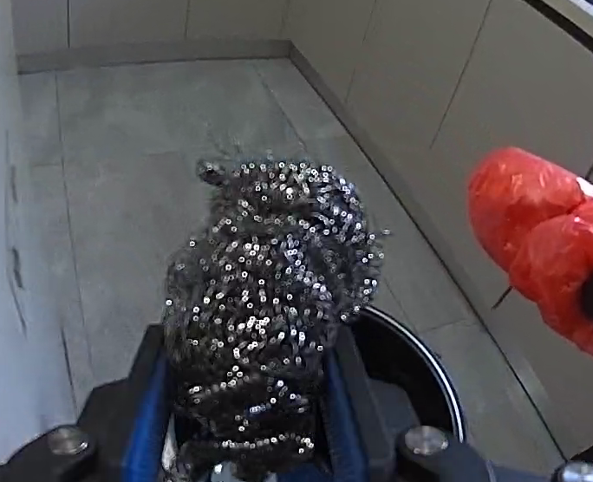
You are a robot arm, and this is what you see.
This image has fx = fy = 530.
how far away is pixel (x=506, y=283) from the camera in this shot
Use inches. 48.9 in.
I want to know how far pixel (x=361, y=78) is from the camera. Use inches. 64.7 in.
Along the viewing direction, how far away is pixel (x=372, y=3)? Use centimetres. 148.9 cm.
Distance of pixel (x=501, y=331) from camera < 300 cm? Yes.
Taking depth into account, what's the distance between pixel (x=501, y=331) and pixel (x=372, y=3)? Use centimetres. 101.7 cm.
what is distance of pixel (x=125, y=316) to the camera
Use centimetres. 114.8 cm.
